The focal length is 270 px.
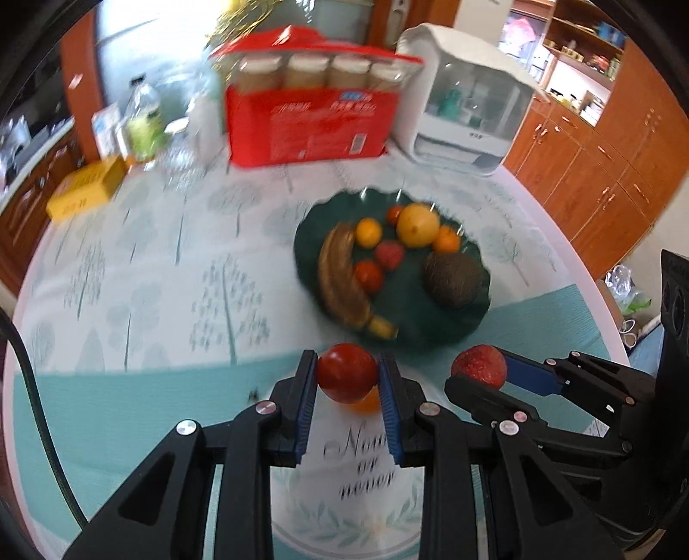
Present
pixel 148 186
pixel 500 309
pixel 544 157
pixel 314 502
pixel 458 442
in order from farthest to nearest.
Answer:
pixel 544 157
pixel 148 186
pixel 500 309
pixel 314 502
pixel 458 442

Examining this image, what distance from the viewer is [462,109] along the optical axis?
0.385 metres

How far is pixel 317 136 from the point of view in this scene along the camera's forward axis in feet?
1.222

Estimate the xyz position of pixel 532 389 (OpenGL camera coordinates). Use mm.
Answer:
(113, -58, -121)

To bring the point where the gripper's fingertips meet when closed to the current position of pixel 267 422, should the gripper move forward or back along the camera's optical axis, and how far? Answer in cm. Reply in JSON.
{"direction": "back", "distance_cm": 5.7}

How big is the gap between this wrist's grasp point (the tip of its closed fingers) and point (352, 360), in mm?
22

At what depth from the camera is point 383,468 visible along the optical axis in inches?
7.65

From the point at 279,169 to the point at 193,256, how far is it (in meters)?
0.212

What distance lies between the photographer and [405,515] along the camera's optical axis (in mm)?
169

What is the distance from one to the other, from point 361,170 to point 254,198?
19.3 cm

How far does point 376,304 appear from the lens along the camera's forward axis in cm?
27.7

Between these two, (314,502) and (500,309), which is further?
(500,309)

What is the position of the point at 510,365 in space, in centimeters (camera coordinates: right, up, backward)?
(10.2, -4.5, -13.4)

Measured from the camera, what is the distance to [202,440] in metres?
0.065

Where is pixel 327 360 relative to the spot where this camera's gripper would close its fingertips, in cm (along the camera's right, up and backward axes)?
(-0.7, 0.5, 1.9)

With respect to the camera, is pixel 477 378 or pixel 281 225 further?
pixel 281 225

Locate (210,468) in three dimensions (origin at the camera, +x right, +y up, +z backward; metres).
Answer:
(-0.043, -0.057, -0.064)

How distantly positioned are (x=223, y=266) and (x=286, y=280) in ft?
0.255

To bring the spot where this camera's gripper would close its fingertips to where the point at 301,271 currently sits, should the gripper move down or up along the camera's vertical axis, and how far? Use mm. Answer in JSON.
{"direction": "up", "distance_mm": 55}

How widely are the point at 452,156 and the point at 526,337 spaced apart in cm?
39.0

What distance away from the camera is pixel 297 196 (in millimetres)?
364

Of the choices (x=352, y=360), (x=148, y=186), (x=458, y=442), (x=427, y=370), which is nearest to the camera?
(x=458, y=442)

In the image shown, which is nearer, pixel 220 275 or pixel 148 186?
pixel 220 275

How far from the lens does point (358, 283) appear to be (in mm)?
252

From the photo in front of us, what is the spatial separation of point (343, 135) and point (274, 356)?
360mm

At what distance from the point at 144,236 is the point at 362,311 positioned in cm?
31.4

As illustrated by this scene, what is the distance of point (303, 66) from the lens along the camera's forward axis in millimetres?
262
